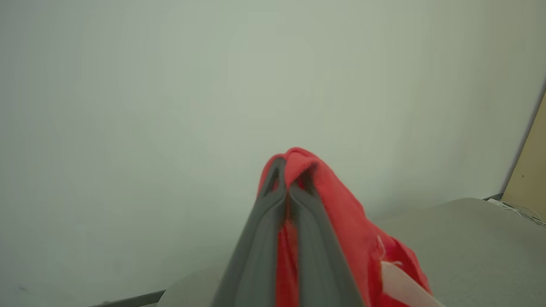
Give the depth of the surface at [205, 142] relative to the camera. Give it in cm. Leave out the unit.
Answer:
64.2
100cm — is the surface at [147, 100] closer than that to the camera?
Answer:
yep
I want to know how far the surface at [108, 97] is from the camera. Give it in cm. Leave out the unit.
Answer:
55.6
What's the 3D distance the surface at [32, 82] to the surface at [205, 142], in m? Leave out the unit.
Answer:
0.407
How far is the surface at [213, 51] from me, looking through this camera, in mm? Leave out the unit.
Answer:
576
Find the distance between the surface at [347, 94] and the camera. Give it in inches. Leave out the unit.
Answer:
27.2
